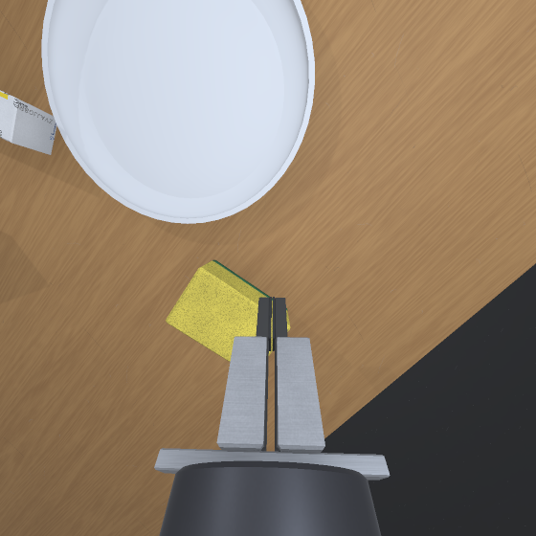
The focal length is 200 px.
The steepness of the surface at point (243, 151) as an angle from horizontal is 0°.
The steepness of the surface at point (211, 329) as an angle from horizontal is 0°.
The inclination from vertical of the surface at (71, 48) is 67°.
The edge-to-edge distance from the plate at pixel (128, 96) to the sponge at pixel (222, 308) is 0.034 m.
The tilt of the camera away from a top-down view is 12°.
